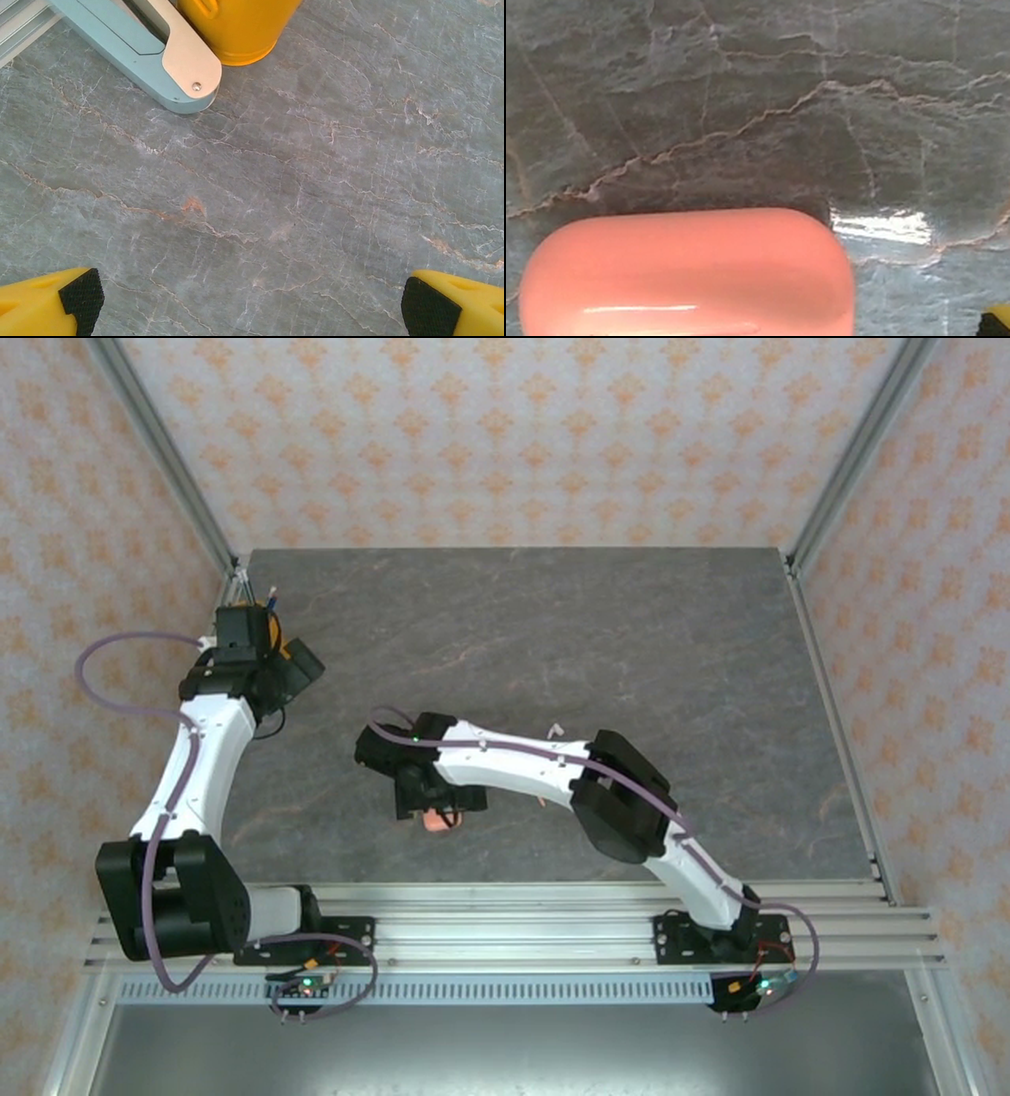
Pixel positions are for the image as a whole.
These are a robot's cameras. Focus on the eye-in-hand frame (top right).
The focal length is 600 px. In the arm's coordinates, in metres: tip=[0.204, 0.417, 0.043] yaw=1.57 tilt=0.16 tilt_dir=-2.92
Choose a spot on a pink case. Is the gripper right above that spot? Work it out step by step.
Pink case: pixel (687, 323)
Spot straight below the gripper: (722, 301)
Error right in the image ≈ -0.006 m
Error up in the image ≈ -0.003 m
Image right, in the arm's axes = (cos(yaw), sin(yaw)) = (cos(1.57), sin(1.57)) = (0.001, 1.000)
Image up, in the arm's axes = (-sin(yaw), cos(yaw)) = (-1.000, 0.001)
Move = error right * image right + error up * image up = -0.006 * (0.001, 1.000) + (-0.003) * (-1.000, 0.001) = (0.003, -0.006) m
New position = tip + move = (0.204, 0.417) + (0.003, -0.006) = (0.207, 0.411) m
Length of the move = sqrt(0.003^2 + (-0.006)^2) = 0.007 m
Lined up (within 0.02 m)? 0.007 < 0.02, so yes
